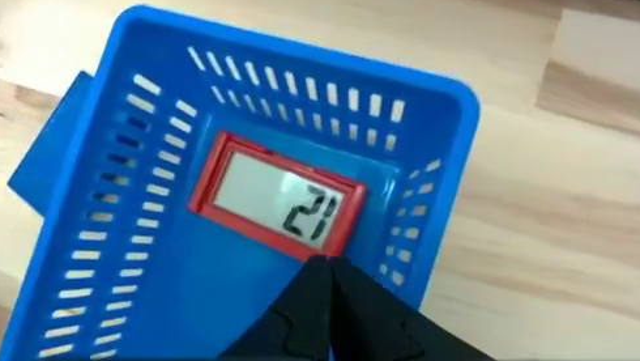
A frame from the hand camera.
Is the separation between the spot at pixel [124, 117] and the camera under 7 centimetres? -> nope
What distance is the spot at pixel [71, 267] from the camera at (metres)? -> Approximately 0.137 metres.
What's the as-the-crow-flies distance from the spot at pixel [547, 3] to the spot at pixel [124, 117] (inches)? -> Approximately 6.7 inches.
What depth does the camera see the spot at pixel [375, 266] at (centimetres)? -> 16.4 centimetres from the camera.
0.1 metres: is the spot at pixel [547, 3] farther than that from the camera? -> yep
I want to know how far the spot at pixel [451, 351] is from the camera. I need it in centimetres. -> Around 6.2 centimetres.
